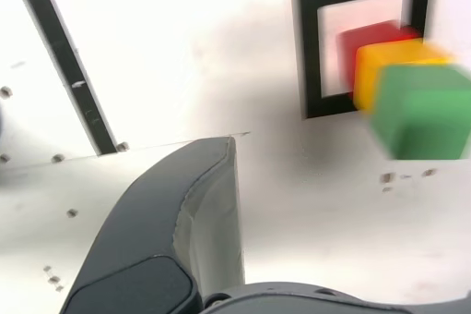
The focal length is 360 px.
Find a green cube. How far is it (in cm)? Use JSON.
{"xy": [428, 109], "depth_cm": 17.3}
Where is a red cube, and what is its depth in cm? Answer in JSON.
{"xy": [388, 30], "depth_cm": 25.3}
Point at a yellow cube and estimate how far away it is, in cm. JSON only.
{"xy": [374, 57], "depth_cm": 21.4}
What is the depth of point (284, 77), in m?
0.290
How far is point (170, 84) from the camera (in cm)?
29.3
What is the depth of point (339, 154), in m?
0.331
